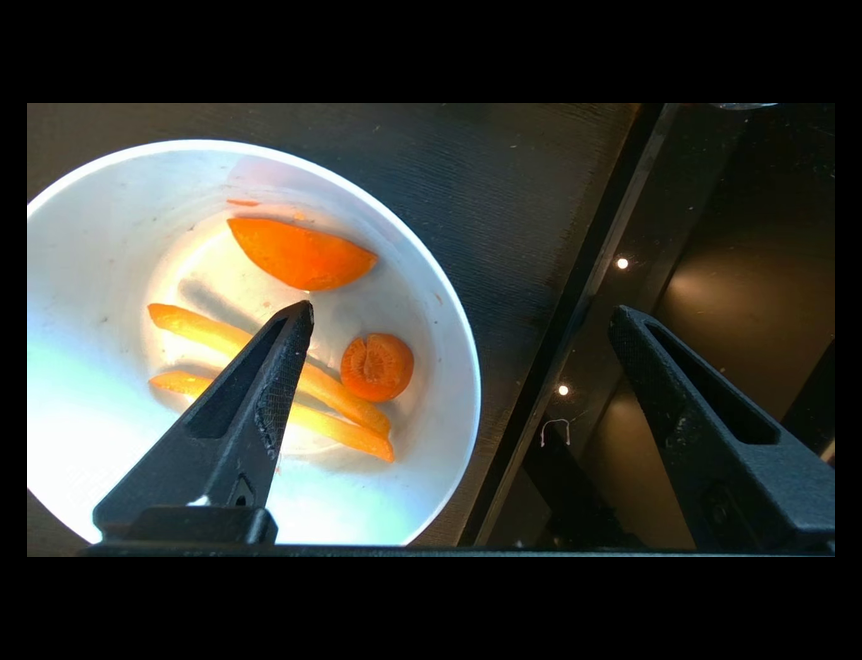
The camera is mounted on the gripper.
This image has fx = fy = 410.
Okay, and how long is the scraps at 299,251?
4.2 centimetres
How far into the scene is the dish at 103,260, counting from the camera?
11.2 centimetres
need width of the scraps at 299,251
2.0 centimetres
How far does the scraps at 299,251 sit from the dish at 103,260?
5.3 centimetres
